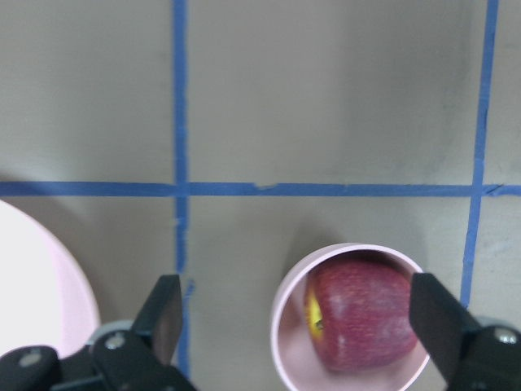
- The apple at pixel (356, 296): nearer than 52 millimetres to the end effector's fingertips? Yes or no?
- No.
